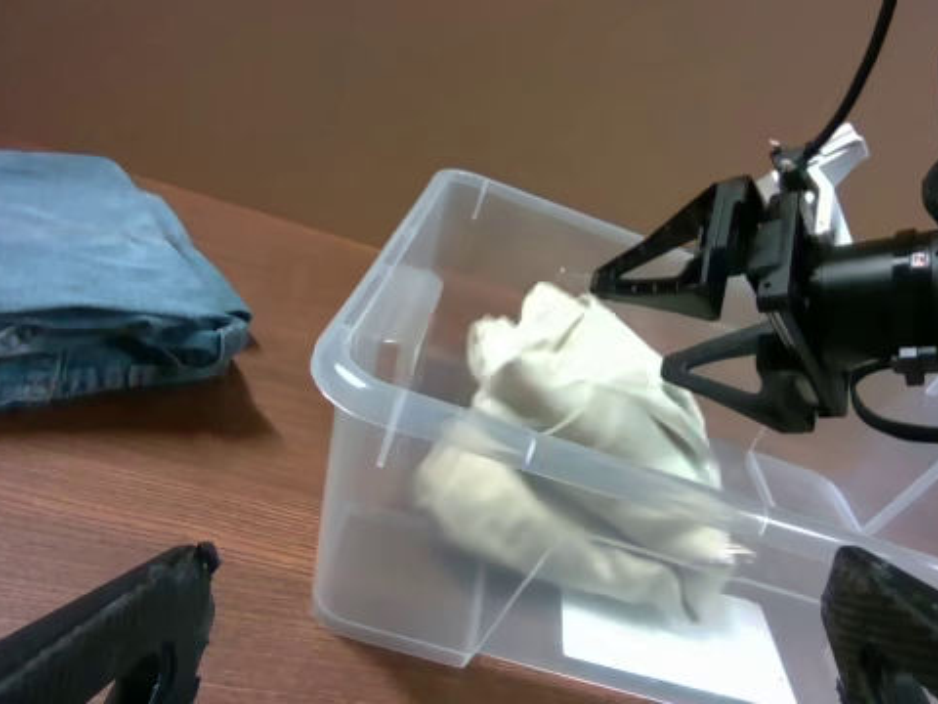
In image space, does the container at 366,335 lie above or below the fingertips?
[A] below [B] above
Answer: [B]
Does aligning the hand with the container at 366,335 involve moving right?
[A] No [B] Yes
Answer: [A]
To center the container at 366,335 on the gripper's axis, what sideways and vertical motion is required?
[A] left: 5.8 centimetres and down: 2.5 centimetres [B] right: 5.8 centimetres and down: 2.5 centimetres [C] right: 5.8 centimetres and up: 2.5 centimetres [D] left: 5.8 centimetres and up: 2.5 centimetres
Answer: [A]
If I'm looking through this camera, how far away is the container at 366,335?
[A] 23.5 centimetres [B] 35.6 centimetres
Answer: [A]
